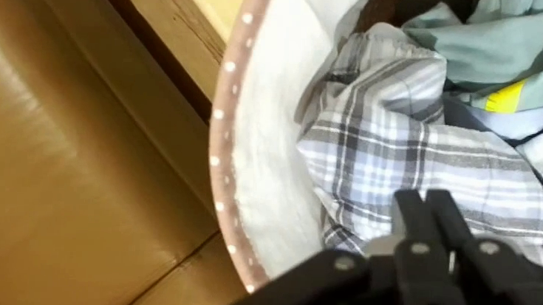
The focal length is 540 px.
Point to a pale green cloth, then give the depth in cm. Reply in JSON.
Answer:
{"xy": [516, 34], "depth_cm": 34.4}

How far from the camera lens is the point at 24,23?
0.97 metres

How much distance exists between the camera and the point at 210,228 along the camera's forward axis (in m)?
0.98

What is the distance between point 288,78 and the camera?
0.35 metres

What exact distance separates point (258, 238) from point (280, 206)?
38mm

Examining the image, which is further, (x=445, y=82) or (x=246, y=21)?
(x=445, y=82)

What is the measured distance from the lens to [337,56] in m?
0.41

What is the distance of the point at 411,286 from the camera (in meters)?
0.10

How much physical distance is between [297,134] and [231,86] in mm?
108

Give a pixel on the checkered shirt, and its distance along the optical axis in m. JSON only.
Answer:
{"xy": [413, 156], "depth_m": 0.340}

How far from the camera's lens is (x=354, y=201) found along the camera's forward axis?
35.6 centimetres

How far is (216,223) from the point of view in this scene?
1.00m

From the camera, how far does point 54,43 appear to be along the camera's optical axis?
98.4 centimetres

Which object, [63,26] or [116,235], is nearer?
[116,235]

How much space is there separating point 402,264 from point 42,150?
0.91 meters

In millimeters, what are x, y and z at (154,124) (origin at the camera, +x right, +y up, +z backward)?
(-218, 52, -1052)

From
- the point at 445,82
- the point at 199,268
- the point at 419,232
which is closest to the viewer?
the point at 419,232

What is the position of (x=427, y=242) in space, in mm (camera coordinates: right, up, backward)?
(38, -22, -128)

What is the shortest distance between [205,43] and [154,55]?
0.389ft
